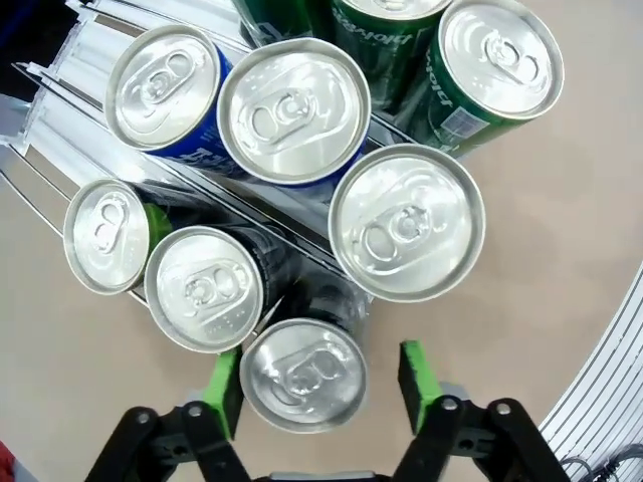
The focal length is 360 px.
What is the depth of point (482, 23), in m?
0.107
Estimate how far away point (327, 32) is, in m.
0.154
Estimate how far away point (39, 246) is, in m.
0.277
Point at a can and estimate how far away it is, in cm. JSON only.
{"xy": [407, 211], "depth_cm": 11.3}
